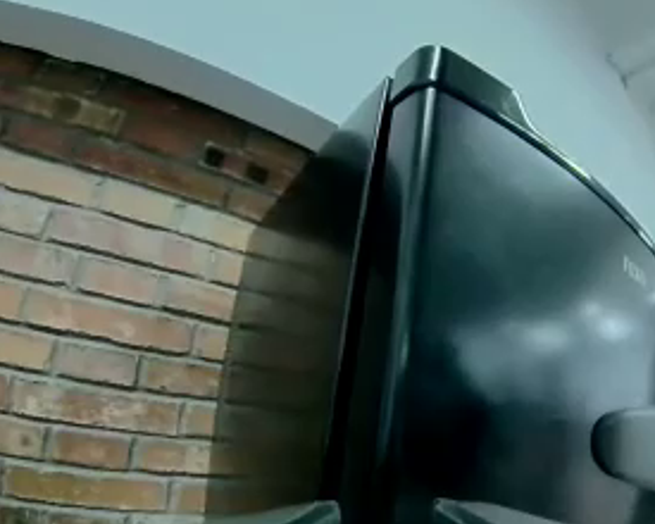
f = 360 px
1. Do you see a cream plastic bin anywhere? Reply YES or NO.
NO.
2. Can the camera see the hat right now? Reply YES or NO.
NO.
